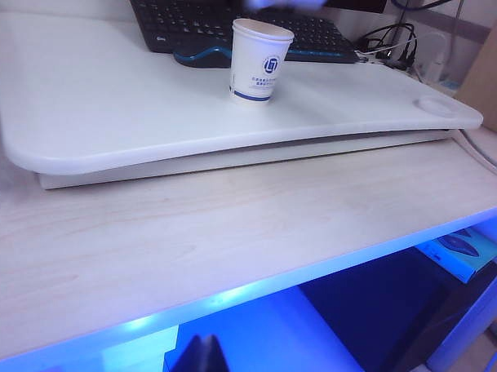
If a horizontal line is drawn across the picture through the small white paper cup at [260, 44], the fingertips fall below it.
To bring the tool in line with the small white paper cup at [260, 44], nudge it right.
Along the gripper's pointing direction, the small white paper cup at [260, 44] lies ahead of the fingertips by 39cm.
